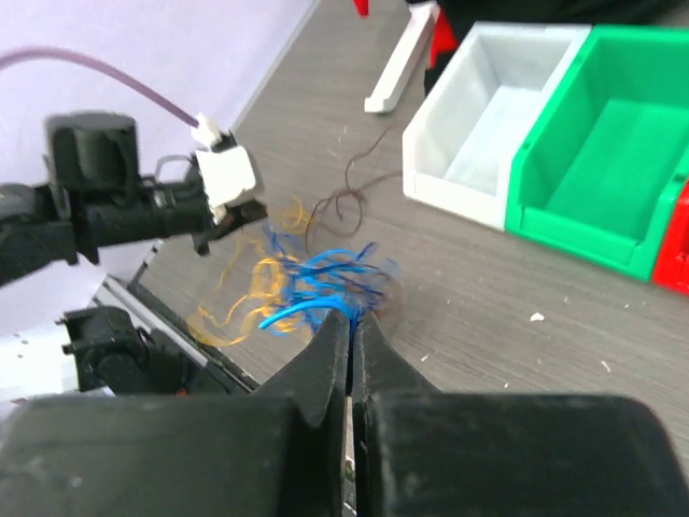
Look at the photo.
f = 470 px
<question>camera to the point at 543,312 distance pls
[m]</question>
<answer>0.387 m</answer>
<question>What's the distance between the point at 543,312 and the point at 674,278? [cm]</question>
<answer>10.2 cm</answer>
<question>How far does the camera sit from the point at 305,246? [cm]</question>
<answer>57.9 cm</answer>
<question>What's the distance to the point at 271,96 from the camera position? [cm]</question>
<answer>77.2 cm</answer>
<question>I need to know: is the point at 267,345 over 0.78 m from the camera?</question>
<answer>No</answer>
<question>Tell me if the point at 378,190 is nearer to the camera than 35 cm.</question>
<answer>No</answer>
